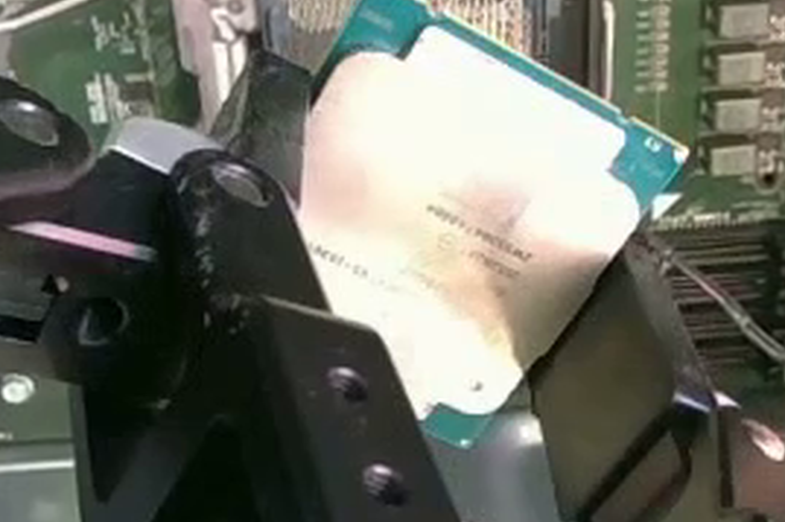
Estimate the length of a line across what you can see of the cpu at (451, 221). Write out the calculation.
Real size ≈ 4.1 cm
Edges: (304, 135), (583, 299)
Size in the image = √((583 − 304)² + (299 − 135)²) = 324 px
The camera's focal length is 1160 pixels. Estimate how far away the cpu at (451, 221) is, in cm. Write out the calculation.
Depth = focal length × real size / size in the image = 1160 × 4.1 / 324 = 14.7 cm
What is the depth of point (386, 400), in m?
0.088
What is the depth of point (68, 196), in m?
0.103
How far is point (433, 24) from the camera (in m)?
0.132
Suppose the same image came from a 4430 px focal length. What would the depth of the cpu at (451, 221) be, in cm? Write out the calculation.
Depth = focal length × real size / size in the image = 4430 × 4.1 / 324 = 56.1 cm
